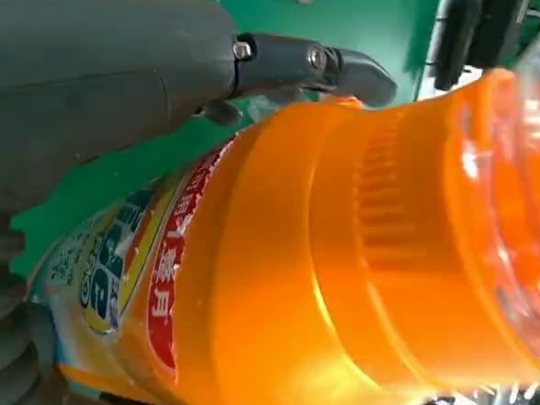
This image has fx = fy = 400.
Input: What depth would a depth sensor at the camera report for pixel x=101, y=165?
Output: approximately 272 mm
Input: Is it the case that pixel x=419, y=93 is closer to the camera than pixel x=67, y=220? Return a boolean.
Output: false
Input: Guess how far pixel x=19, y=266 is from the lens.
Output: approximately 249 mm
